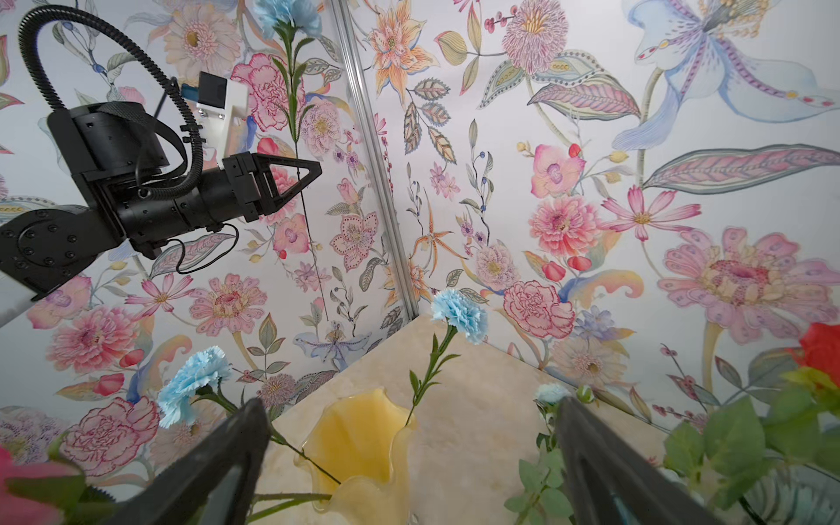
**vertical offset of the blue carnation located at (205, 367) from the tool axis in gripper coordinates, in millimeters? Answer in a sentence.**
The up/down offset of the blue carnation located at (205, 367) from the tool axis, in the end effector's frame, is 143 mm down.

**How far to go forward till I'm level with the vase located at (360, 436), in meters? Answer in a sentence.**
To be level with the vase located at (360, 436), the gripper must still advance 0.203 m.

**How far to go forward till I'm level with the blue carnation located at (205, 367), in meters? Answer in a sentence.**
To be level with the blue carnation located at (205, 367), the gripper must still advance 0.153 m.

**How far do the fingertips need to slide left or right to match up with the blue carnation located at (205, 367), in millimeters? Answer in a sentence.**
The left-right offset of the blue carnation located at (205, 367) with respect to the end effector is 209 mm to the left.

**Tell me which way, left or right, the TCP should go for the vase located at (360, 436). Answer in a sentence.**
To bring the tool in line with the vase located at (360, 436), nudge it left.

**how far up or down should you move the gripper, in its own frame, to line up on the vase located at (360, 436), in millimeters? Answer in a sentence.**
For the arm to point straight at the vase located at (360, 436), its up/down shift in the tool frame is 321 mm down.

